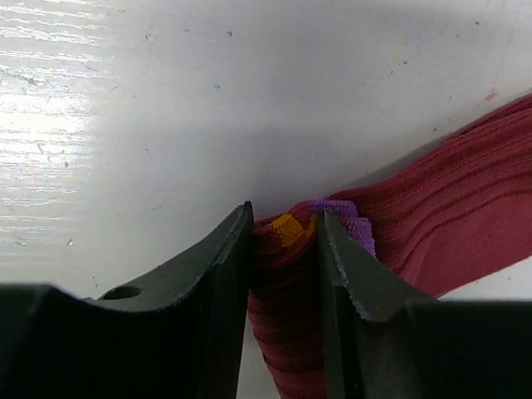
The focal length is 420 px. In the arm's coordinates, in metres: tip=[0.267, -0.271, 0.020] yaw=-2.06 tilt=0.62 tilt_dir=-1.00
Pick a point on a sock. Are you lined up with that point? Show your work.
Sock: at (293, 304)
Going straight down, the gripper lands at: (285, 216)
Gap right in the picture ~ -0.003 m
Gap up in the picture ~ -0.021 m
Picture right, in the arm's axes = (cos(yaw), sin(yaw)) = (cos(-2.06), sin(-2.06)) = (-0.470, -0.883)
Picture up, in the arm's axes = (-sin(yaw), cos(yaw)) = (0.883, -0.470)
Move = gap right * picture right + gap up * picture up = -0.003 * (-0.470, -0.883) + (-0.021) * (0.883, -0.470) = (-0.017, 0.013) m
Target = tip + move = (0.267, -0.271) + (-0.017, 0.013) = (0.250, -0.258) m
Distance to move = sqrt((-0.017)**2 + 0.013**2) = 0.021 m
Lined up (within 0.02 m)? 0.021 >= 0.02, so no
